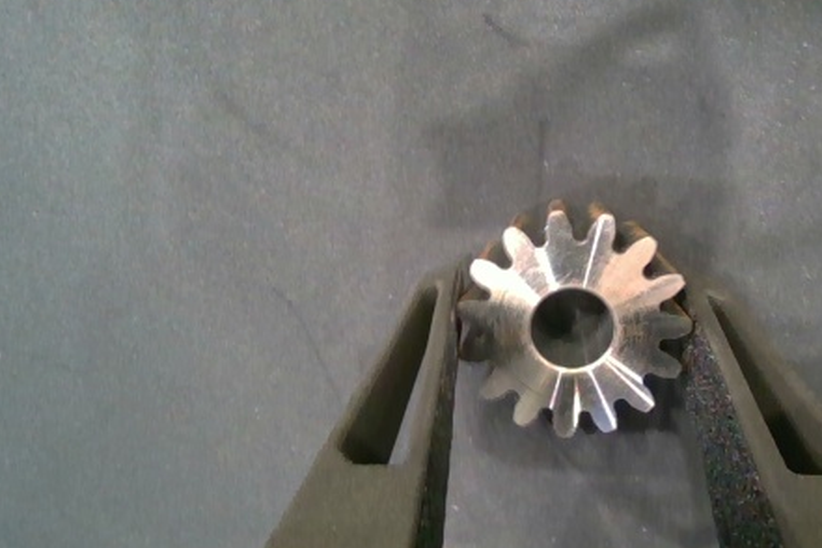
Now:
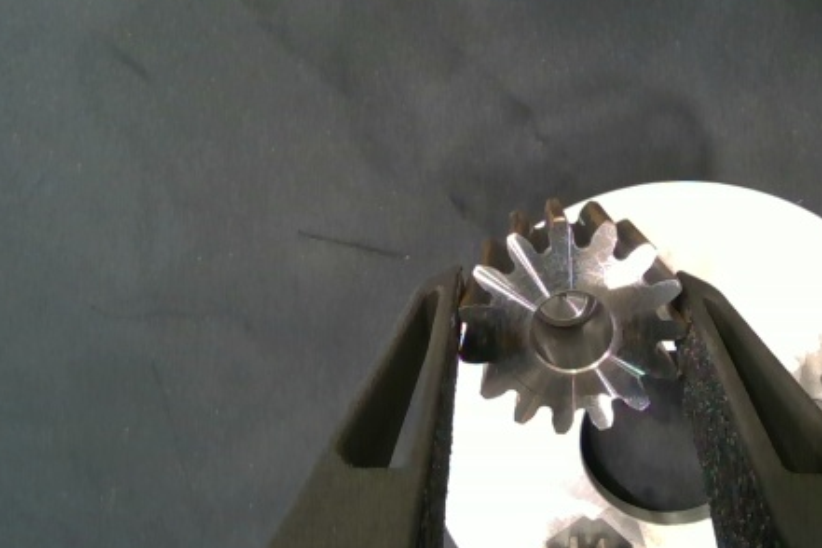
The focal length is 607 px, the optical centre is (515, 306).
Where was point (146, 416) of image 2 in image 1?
[507, 195]
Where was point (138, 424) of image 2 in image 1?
[491, 202]
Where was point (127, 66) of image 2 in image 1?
out of view
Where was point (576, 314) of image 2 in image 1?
moved
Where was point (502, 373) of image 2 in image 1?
moved
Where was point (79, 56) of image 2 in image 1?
out of view
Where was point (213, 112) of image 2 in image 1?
out of view
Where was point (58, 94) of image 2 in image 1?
out of view
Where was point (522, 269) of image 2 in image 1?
moved
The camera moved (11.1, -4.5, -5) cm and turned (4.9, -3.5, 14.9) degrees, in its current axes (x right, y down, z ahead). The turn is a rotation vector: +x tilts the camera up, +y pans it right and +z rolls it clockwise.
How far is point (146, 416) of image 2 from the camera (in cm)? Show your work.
Same point in image 1: (507, 195)
Lens distortion: small
With the camera's turn undone = (507, 195) rotated by (-4.9, 3.5, -14.9) degrees = (522, 248)
Disparity in x = 522 - 146 = 376 px
Pixels from centre = 522 - 515 = 7 px
Depth = (focal length * move right - pixels from centre * move ahead) / disparity = (607 * 11.1 - 7 * (-5)) / 376 = (6737.7 - (-35)) / 376 = 6772.7 / 376 = 18.0 cm
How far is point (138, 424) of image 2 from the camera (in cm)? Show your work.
Same point in image 1: (491, 202)
Lens distortion: small
With the camera's turn undone = (491, 202) rotated by (-4.9, 3.5, -14.9) degrees = (509, 259)
Disparity in x = 509 - 138 = 371 px
Pixels from centre = 509 - 515 = -6 px
Depth = (focal length * move right - pixels from centre * move ahead) / disparity = (607 * 11.1 - (-6) * (-5)) / 371 = (6737.7 - 30) / 371 = 6707.7 / 371 = 18.1 cm
